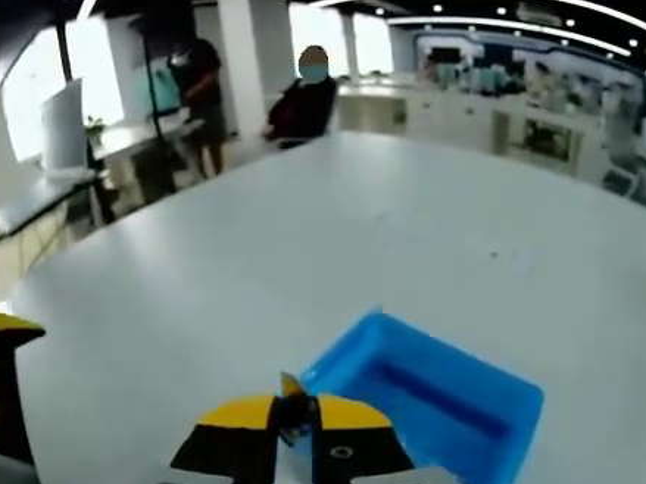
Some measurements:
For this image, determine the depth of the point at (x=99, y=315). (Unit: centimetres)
34.1 centimetres
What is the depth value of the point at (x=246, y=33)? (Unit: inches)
116.0 inches
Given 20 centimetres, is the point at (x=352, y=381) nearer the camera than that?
No
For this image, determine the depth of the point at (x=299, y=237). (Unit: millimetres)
491 millimetres
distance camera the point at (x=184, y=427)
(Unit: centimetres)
22.0 centimetres
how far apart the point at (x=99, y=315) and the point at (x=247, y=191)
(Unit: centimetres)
41.5 centimetres
